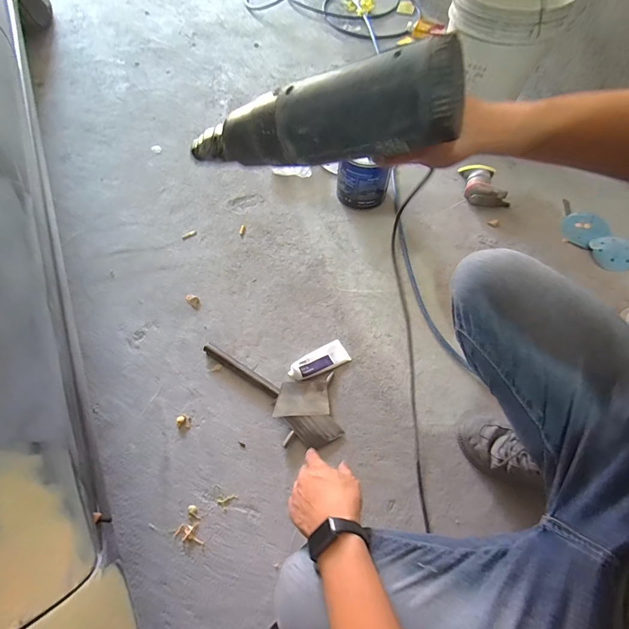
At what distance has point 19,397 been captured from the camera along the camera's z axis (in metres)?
0.36

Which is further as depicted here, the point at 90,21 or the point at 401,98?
the point at 90,21

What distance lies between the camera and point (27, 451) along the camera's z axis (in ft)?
1.12

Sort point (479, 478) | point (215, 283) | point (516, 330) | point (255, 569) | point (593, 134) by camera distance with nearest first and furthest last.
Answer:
point (593, 134) < point (516, 330) < point (255, 569) < point (479, 478) < point (215, 283)

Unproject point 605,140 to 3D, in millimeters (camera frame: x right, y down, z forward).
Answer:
(256, -153, 303)

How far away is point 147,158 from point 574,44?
1.36m

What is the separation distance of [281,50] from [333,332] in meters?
1.18

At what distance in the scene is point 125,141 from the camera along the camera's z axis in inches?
43.49

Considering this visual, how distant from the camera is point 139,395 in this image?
74.1 cm

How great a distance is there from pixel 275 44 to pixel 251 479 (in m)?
1.52

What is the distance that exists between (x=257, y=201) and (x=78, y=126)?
68.7 cm

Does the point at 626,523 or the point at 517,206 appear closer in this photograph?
the point at 626,523

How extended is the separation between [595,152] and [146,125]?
1.25 metres

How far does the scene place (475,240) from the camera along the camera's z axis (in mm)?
950

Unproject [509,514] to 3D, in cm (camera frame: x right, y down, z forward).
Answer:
(35.4, 36.3, 62.5)

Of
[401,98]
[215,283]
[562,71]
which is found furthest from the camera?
[562,71]

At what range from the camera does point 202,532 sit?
2.050 ft

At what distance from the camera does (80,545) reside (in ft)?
1.18

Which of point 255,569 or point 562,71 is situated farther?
point 562,71

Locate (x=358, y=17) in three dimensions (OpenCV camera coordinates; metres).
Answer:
(0.180, -1.213, 1.404)

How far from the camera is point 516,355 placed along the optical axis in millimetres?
407

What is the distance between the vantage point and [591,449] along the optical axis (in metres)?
0.37

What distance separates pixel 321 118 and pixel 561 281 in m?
0.34
